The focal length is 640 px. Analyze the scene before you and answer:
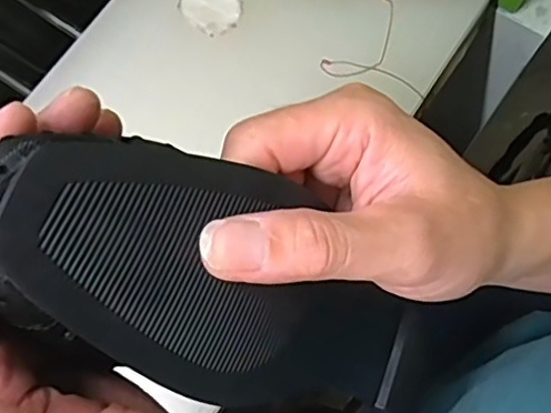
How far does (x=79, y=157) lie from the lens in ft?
0.583

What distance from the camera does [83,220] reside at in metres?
0.179

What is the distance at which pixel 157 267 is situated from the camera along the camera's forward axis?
197mm

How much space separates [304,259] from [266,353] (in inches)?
1.67

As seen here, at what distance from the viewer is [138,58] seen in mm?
481

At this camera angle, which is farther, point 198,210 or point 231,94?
point 231,94

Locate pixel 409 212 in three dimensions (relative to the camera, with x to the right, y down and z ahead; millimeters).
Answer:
(46, 2, 217)

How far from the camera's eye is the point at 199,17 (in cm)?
48.7

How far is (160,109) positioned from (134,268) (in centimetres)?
30.7

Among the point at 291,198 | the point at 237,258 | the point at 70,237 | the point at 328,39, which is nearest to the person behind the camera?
the point at 70,237

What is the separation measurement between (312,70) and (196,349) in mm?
318

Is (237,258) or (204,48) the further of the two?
(204,48)

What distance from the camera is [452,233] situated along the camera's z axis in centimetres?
22.1

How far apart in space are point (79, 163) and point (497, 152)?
1.196 meters

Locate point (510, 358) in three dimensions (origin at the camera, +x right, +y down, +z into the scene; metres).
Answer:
(0.148, 0.096, 0.394)

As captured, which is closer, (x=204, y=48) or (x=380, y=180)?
(x=380, y=180)

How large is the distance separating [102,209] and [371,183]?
0.098 m

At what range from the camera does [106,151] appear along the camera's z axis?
182 mm

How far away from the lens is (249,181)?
0.218 meters

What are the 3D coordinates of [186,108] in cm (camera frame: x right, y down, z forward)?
(-6.6, -7.3, 48.4)

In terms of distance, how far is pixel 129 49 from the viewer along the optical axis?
48.2 cm

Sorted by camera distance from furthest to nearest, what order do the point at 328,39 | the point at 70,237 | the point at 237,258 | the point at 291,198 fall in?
the point at 328,39 → the point at 291,198 → the point at 237,258 → the point at 70,237
